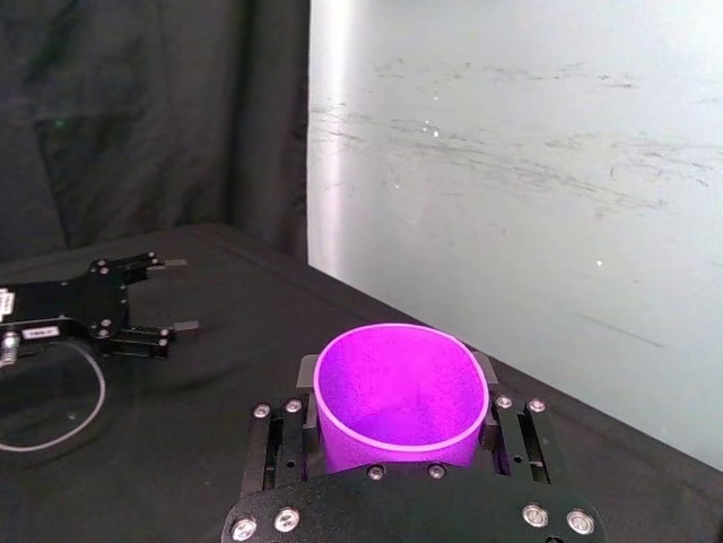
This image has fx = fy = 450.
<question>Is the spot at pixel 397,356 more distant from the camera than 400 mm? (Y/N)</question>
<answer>N</answer>
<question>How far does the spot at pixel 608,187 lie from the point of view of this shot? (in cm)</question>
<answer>about 59.4 cm</answer>
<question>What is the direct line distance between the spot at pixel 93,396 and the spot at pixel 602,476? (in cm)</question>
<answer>about 44.5 cm</answer>
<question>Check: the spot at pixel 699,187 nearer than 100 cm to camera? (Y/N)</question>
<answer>Y</answer>
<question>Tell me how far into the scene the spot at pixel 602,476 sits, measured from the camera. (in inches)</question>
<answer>about 13.7 in</answer>
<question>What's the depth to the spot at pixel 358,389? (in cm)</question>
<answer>about 18.7 cm</answer>
